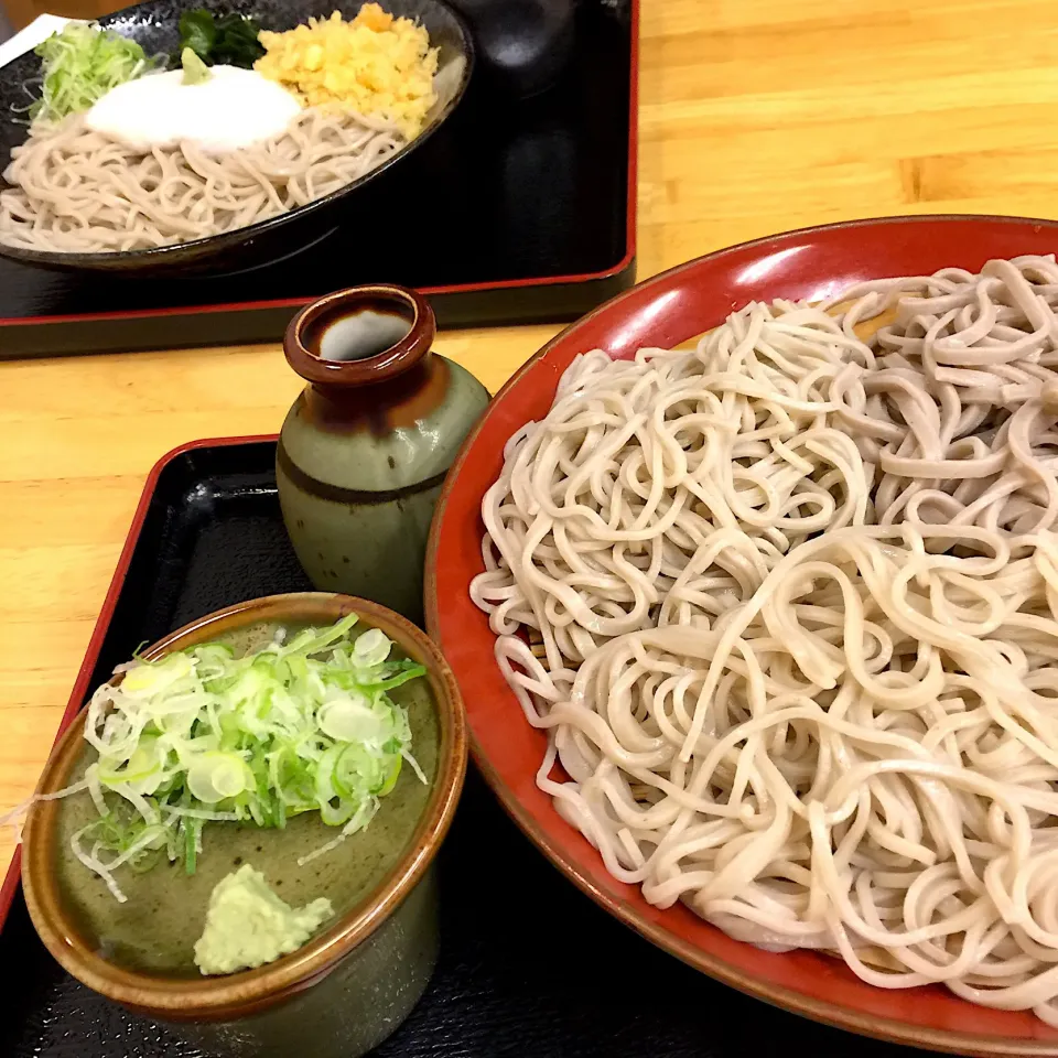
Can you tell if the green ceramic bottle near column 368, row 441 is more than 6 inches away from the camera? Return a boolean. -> True
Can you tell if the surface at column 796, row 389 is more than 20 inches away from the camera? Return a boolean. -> False
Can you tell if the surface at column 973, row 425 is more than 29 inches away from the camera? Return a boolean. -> False
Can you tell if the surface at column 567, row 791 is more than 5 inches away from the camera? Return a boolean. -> True
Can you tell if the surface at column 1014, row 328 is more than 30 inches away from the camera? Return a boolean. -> False
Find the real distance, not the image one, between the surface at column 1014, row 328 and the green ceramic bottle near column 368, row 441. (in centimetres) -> Approximately 16 centimetres.
